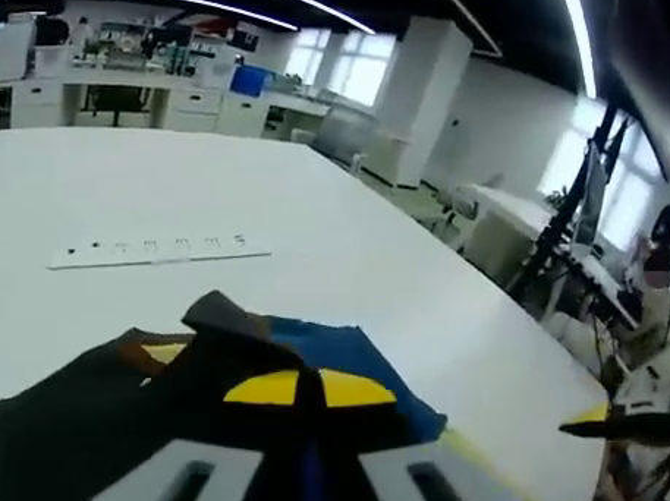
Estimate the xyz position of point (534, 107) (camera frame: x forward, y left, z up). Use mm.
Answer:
(3596, -3090, 2102)

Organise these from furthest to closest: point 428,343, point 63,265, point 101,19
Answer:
1. point 101,19
2. point 428,343
3. point 63,265

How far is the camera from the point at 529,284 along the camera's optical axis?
73.3 centimetres

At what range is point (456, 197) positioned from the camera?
9.761ft

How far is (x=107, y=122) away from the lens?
2375mm

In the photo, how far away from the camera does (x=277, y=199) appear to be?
582mm

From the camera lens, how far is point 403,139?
365.5 cm

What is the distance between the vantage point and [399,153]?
3917 mm

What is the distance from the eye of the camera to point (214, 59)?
184.9 cm

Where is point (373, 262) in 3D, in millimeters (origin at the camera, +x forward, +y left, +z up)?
(504, -63, -20)

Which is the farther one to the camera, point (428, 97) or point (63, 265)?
point (428, 97)

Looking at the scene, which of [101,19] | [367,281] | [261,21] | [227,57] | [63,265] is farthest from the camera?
[261,21]

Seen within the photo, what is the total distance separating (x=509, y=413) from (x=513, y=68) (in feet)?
17.405

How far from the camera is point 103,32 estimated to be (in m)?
3.324

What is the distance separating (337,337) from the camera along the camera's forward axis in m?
0.323

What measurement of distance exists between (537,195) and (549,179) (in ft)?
1.014

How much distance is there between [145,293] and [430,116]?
454.1 cm

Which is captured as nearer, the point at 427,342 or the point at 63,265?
the point at 63,265

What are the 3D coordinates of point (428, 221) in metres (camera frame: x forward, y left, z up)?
(3.382, -1.067, 0.317)

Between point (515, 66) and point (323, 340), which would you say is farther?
point (515, 66)

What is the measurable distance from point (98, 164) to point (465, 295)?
0.738m

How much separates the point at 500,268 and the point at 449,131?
329.5 centimetres

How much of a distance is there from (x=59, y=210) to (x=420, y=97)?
4.415 meters
